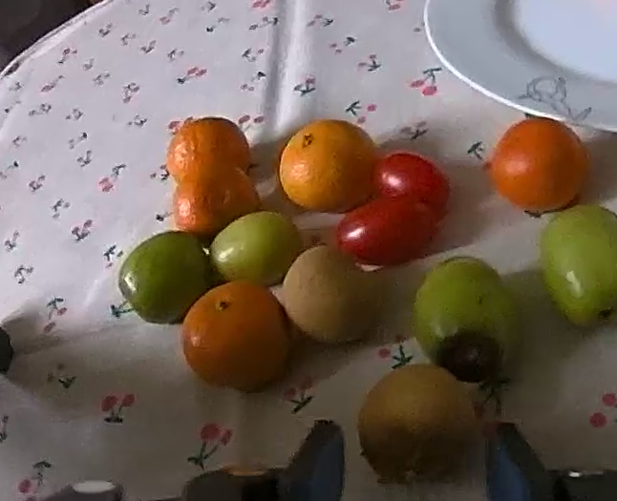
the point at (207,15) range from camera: 40.6cm
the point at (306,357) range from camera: 20.8cm
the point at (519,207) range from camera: 20.8cm
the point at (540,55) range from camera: 25.5cm
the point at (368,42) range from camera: 31.6cm
